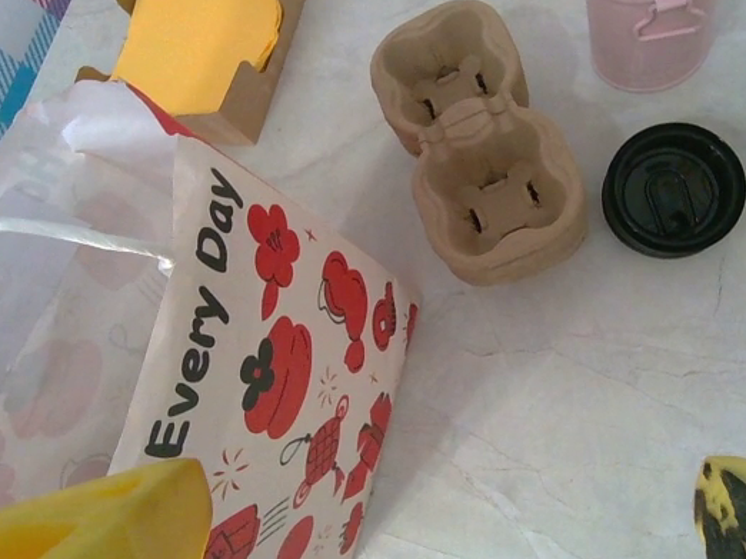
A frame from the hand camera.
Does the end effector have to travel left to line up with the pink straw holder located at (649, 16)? no
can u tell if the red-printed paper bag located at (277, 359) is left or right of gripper left
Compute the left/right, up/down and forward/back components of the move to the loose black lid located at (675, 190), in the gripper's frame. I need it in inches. 6.3 right, 1.9 down and 12.2 forward
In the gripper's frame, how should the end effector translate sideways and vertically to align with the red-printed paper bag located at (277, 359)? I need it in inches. 3.1 left and 3.0 down
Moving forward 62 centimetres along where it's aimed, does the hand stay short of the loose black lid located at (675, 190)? no
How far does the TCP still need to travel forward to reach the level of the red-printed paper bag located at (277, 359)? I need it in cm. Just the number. 14.8
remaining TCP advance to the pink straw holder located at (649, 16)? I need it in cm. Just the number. 34.0
